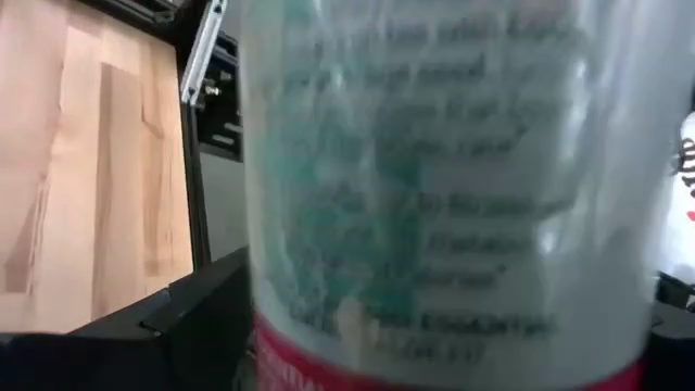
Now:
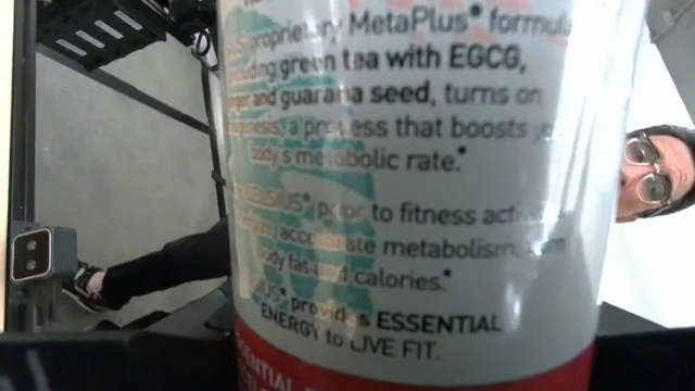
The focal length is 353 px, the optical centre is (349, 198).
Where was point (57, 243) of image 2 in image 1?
hidden
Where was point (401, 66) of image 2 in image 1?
moved
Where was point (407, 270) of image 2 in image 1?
moved
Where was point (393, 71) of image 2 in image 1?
moved
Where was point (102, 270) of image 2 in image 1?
hidden
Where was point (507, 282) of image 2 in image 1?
moved
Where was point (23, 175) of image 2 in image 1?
[200, 246]
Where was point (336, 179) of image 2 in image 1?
moved
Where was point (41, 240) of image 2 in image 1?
hidden
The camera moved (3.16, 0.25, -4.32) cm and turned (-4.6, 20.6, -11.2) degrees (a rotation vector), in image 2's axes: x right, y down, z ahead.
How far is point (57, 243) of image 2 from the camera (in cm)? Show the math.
Same point in image 1: hidden, so can't triangulate
Estimated depth ≈ 33.1 cm
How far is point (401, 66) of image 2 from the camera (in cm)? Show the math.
Same point in image 1: it moved, so can't triangulate
Estimated depth ≈ 4.2 cm
